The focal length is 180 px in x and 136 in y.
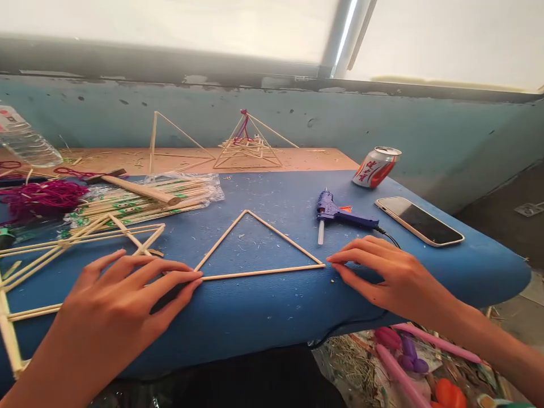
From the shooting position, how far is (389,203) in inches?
14.85

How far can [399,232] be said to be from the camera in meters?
0.33

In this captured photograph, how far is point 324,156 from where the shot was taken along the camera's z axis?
0.61 metres

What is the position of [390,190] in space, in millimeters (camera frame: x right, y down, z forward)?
(298, -47, 454)

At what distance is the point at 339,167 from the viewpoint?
54.7cm

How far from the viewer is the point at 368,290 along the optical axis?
7.73 inches

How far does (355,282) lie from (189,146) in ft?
2.27

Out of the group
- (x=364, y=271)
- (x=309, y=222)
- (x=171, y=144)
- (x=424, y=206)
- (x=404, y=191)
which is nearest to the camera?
(x=364, y=271)

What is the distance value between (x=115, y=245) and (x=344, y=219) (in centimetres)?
36.6

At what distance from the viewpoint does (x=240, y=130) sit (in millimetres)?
461

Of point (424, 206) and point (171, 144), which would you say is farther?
point (171, 144)

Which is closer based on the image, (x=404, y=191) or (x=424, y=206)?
(x=424, y=206)

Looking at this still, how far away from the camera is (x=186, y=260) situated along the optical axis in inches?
9.77

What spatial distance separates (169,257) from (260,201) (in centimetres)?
19.9

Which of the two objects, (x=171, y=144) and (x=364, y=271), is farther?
(x=171, y=144)

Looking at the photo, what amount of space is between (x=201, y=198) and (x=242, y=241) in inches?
5.78

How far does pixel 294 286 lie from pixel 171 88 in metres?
0.67

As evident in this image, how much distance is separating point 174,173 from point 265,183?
0.20 m

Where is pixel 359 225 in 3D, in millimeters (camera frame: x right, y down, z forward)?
(159, 53, 327)

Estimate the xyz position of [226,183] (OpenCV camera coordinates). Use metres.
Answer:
(-0.108, -0.064, 0.422)

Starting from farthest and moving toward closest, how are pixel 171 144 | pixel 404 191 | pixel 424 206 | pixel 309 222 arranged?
pixel 171 144, pixel 404 191, pixel 424 206, pixel 309 222

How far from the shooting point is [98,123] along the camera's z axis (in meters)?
0.52

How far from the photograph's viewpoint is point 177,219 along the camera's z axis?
31.6 centimetres
